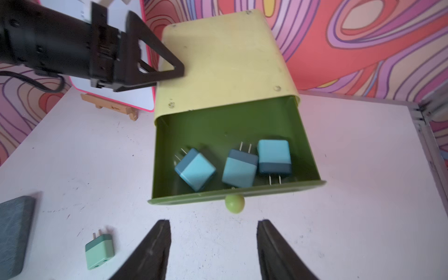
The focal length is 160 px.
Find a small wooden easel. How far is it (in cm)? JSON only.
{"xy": [112, 106], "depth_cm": 46.5}
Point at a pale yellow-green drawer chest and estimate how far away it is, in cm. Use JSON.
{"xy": [223, 63], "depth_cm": 23.3}
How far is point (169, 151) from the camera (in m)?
0.239
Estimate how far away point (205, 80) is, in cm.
22.0
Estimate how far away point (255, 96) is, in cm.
19.8
